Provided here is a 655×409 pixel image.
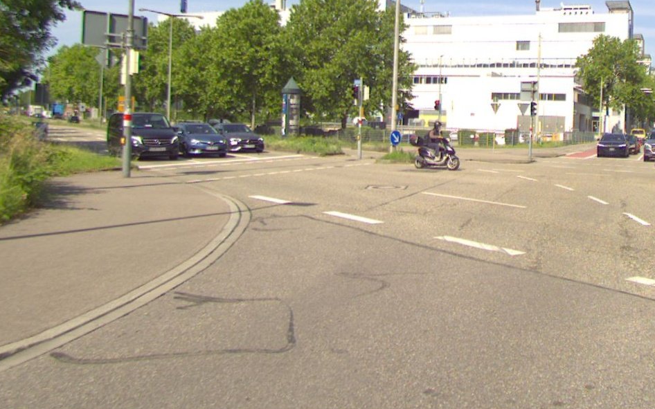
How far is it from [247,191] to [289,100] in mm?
44395

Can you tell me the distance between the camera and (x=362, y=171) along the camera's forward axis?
70.5 ft

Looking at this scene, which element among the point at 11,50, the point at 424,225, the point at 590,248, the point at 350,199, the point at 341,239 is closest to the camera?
the point at 590,248

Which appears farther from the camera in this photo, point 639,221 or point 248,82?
point 248,82

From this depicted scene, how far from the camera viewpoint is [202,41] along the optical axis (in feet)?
256

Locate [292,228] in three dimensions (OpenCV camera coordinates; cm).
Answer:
(-47, 32, 1005)

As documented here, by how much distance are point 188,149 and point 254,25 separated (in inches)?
1452

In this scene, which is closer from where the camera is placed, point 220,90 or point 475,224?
point 475,224

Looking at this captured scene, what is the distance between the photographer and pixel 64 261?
24.2 ft

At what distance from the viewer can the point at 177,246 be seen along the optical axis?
8.44 metres

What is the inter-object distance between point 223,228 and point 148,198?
3776 mm

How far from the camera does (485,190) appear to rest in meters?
15.6

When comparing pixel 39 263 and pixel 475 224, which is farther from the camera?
pixel 475 224

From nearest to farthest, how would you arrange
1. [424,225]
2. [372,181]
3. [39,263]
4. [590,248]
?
[39,263] → [590,248] → [424,225] → [372,181]

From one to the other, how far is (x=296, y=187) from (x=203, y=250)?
793 cm

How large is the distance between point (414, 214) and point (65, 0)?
24.7 m

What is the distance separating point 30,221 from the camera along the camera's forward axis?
976 cm

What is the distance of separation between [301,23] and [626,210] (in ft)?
193

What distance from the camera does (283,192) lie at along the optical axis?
14887mm

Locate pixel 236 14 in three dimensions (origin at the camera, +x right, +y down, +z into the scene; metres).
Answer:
(-8.38, -17.16, 64.52)

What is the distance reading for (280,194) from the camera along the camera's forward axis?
47.7 feet

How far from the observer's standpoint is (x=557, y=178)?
64.2 ft

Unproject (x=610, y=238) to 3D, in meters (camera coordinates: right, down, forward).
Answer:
(3.86, 0.46, 9.07)
